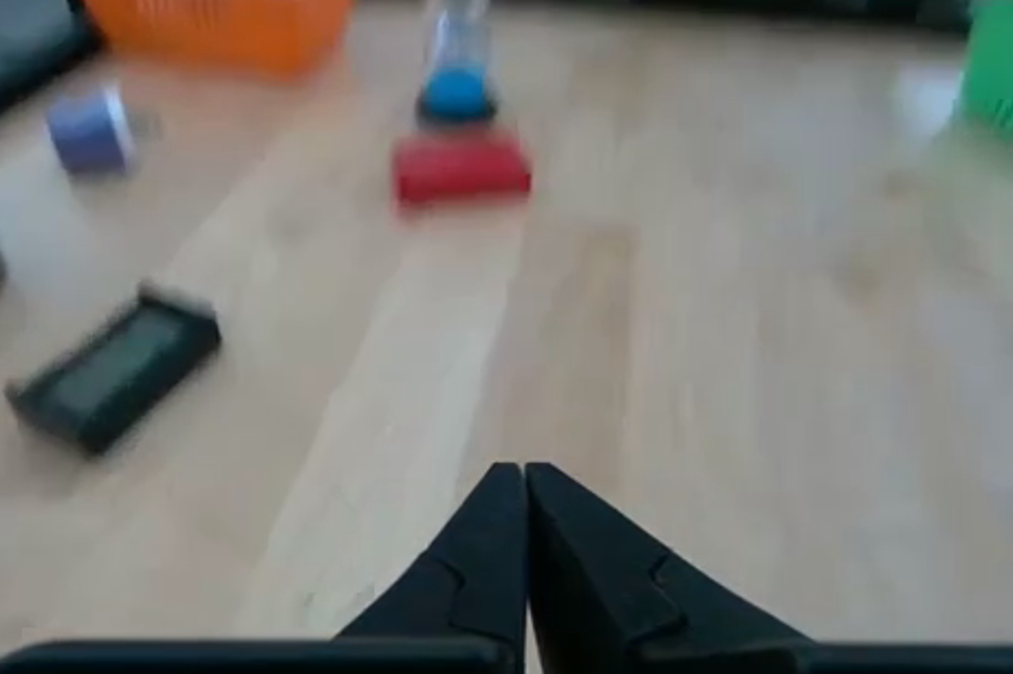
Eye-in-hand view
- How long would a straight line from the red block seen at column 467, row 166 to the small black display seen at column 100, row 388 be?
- 18.1 centimetres
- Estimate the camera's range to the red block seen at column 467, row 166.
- 32.1 centimetres
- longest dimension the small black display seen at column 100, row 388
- 6.3 centimetres
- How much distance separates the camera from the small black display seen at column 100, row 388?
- 22.6 centimetres
